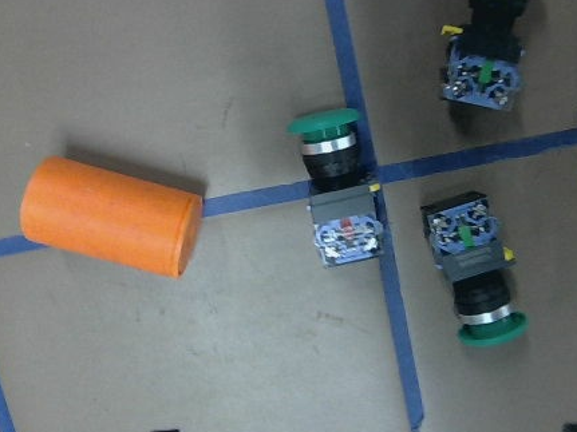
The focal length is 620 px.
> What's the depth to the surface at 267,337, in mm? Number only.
364
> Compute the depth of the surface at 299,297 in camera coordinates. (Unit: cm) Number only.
35.9
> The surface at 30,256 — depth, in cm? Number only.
36.2
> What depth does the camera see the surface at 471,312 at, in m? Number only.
0.325
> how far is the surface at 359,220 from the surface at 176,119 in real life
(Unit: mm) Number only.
116
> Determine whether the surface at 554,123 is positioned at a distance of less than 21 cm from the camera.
No
